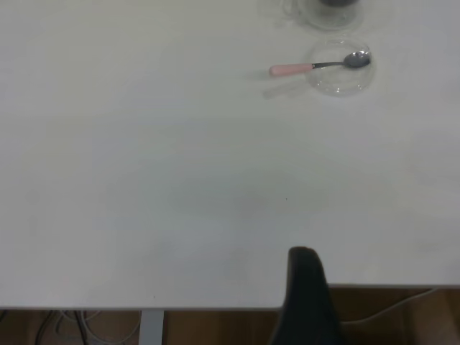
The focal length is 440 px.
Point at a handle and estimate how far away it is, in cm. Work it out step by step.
Location: (280, 70)
Opposite edges: (269, 71), (312, 68)
Size in the image = sqrt((312 - 269)^2 + (71 - 68)^2) = 43 px
Physical size: about 5.4 cm
Depth = focal length * physical size / size in the image = 440 * 5.4 / 43 = 55.3 cm
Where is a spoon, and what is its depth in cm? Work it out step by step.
Location: (358, 59)
Opposite edges: (270, 74), (370, 57)
Size in the image = sqrt((370 - 270)^2 + (74 - 57)^2) = 101 px
Physical size: about 13.0 cm
Depth = focal length * physical size / size in the image = 440 * 13.0 / 101 = 56.6 cm
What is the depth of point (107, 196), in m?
0.497
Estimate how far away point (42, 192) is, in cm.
50.0
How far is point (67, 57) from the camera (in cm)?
58.2
